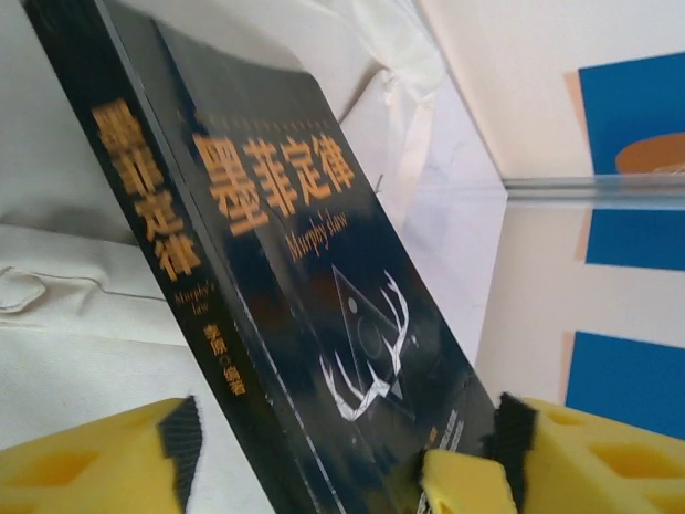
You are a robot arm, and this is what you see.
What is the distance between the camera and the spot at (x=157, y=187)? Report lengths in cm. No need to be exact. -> 10
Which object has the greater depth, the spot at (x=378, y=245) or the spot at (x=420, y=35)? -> spot at (x=420, y=35)
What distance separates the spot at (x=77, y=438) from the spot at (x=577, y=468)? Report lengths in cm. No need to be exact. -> 8
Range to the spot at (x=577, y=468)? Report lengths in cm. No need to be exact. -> 6
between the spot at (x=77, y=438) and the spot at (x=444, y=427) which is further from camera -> spot at (x=444, y=427)
